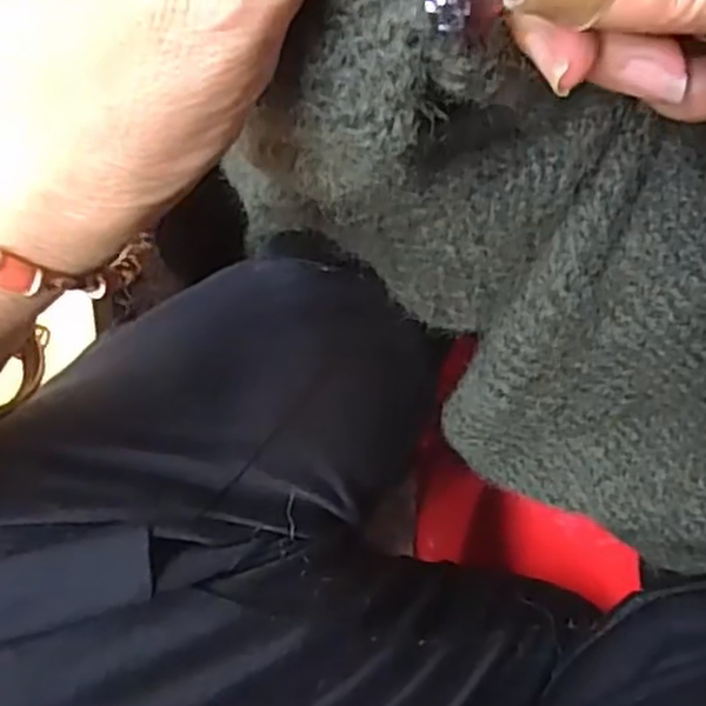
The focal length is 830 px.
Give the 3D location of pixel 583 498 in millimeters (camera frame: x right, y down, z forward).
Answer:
(101, 64, 355)

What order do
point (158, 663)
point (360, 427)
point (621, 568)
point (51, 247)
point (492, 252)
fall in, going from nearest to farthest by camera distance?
point (51, 247) < point (158, 663) < point (492, 252) < point (360, 427) < point (621, 568)

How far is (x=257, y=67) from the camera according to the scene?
0.443 ft

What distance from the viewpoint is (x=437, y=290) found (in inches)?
10.98

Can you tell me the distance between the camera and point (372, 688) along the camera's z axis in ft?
0.834

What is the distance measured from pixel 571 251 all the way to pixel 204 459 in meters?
0.127

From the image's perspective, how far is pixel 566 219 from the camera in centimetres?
25.2

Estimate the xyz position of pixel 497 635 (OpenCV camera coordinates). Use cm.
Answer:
(5.7, 11.2, 32.3)

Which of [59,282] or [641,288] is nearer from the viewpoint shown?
[59,282]

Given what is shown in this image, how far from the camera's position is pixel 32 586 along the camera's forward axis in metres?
0.188

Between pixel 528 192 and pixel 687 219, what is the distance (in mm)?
59

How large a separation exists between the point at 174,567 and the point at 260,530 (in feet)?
0.098

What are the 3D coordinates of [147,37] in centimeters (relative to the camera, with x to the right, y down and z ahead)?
(-3.0, -4.7, 12.5)

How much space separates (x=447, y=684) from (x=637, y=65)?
0.214m

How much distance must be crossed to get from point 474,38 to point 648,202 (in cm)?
12.8

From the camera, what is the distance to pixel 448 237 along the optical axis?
25.0 centimetres

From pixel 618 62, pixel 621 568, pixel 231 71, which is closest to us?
pixel 231 71

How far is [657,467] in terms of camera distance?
330 mm

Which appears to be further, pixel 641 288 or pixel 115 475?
pixel 641 288

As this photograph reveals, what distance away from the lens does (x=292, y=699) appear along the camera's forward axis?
22.6cm

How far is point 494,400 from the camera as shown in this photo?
0.304 m

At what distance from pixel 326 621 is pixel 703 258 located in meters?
0.162

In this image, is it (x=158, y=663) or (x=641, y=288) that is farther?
(x=641, y=288)
